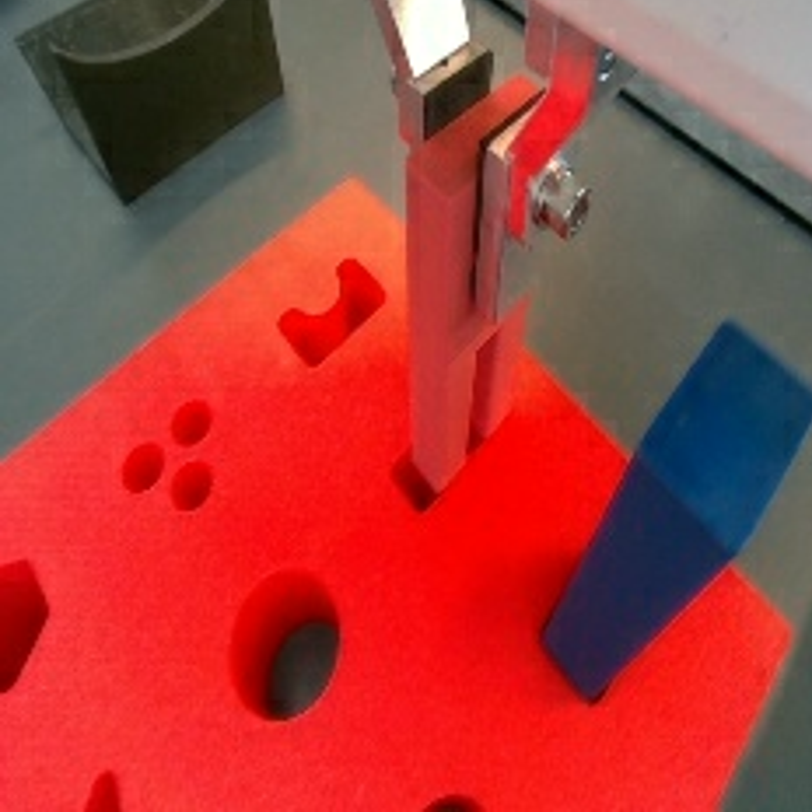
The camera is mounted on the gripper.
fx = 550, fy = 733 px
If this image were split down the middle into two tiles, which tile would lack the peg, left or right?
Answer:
Left
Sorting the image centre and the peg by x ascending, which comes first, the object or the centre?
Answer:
The centre
